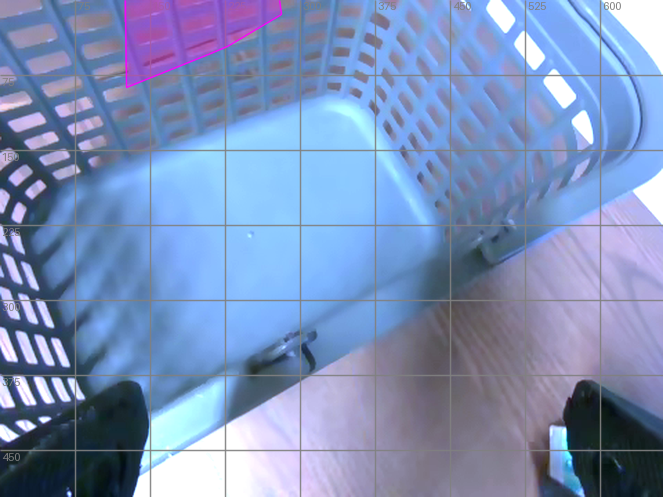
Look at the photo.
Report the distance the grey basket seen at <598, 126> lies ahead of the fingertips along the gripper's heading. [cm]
21.0 cm
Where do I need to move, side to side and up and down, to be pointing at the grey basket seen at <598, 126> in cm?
right by 15.2 cm, then up by 2.0 cm
